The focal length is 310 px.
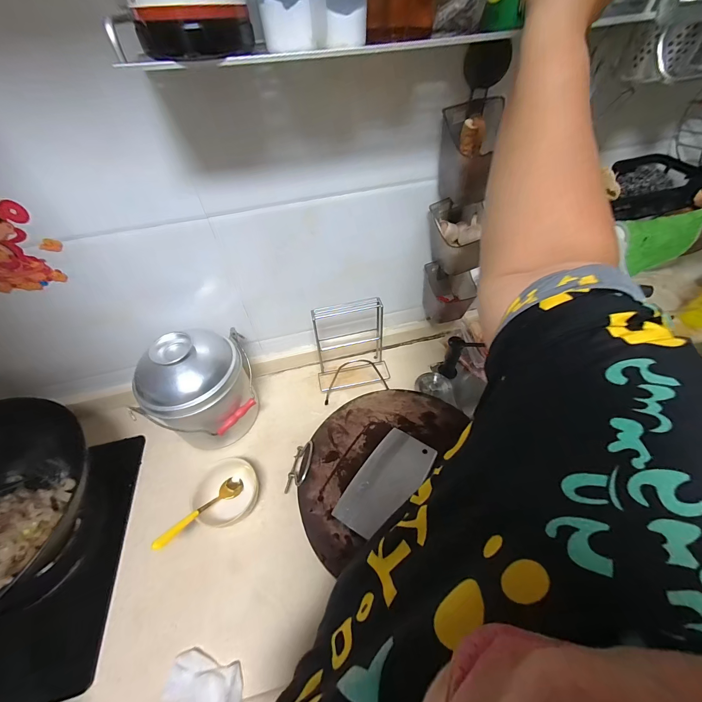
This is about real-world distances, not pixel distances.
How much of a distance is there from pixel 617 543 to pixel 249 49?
487 mm

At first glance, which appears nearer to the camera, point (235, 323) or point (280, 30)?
point (280, 30)

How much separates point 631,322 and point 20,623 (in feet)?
2.476

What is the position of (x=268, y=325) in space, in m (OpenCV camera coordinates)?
(-0.193, -0.060, 0.728)

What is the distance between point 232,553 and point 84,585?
22.8 cm

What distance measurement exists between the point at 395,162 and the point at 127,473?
807 millimetres

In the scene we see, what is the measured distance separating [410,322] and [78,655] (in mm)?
843

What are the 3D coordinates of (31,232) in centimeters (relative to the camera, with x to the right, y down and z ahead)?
(-49.6, -18.3, 48.4)

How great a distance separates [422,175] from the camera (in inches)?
22.04

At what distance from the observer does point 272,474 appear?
25.14 inches

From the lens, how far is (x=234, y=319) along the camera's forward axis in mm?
690

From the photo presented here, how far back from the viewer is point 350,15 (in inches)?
12.52

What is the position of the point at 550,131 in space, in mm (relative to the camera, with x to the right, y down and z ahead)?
(163, -180, 256)

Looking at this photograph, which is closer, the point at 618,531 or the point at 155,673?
the point at 618,531

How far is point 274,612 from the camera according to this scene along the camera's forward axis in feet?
1.631

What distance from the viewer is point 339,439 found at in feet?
2.063

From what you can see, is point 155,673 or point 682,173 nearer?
point 155,673

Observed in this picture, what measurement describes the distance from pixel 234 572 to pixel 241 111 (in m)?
0.727

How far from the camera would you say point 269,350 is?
77.1 centimetres

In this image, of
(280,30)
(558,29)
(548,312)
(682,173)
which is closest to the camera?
(548,312)

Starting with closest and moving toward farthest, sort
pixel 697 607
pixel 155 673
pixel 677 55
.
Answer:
pixel 697 607 → pixel 677 55 → pixel 155 673

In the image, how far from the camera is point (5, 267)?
51.3 centimetres

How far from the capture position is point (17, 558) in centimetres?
51.6
